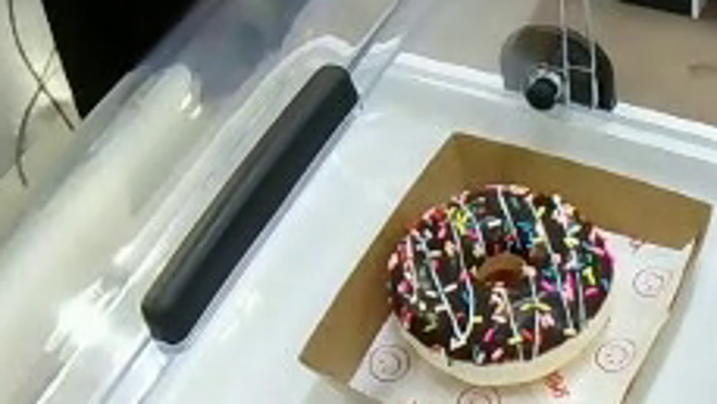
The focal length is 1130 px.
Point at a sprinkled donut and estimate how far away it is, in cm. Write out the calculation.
Location: (499, 280)
Edge pixels: (389, 284), (612, 284)
Apparent span = 612 - 389 = 223 px
Real span ≈ 9.2 cm
Distance = focal length · real span / apparent span = 1130 · 9.2 / 223 = 46.6 cm
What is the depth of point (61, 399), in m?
0.264
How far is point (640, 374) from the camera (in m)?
0.461
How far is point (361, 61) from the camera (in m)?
0.328
